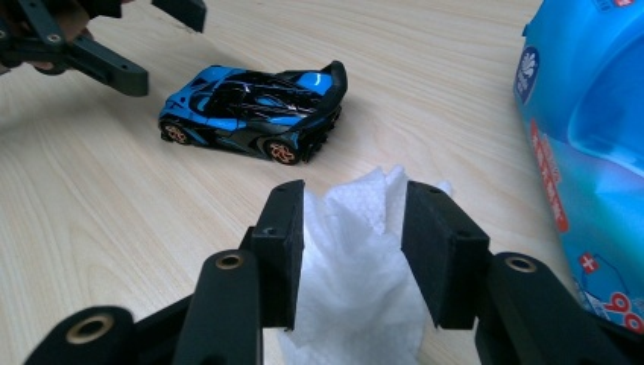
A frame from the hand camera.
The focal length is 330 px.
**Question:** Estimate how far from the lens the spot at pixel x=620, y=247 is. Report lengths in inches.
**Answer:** Approximately 4.2 in

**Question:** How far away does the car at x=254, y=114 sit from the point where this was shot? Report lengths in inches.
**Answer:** Approximately 8.2 in

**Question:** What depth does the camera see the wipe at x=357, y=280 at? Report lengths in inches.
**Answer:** Approximately 6.3 in

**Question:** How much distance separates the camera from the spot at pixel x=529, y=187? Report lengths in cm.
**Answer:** Approximately 17.2 cm

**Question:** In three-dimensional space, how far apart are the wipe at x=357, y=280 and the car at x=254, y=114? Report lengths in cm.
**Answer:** Approximately 11.9 cm

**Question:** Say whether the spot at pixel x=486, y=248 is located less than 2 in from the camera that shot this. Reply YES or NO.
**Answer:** NO

